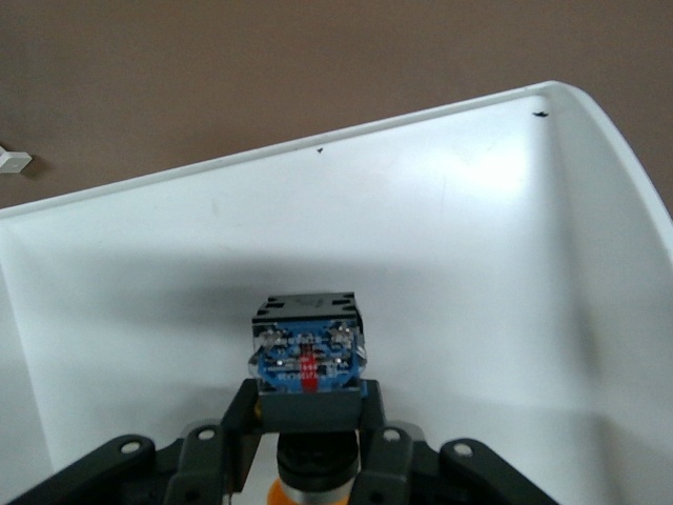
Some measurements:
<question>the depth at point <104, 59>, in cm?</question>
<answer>It's about 37.3 cm away.</answer>
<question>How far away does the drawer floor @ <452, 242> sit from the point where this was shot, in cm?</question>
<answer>It's roughly 18.3 cm from the lens.</answer>
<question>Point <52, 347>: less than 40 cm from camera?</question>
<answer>Yes</answer>
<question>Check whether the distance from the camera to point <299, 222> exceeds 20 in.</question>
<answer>No</answer>
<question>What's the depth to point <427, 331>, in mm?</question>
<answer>Close to 186 mm.</answer>
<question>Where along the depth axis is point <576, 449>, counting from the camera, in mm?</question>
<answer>About 182 mm from the camera.</answer>
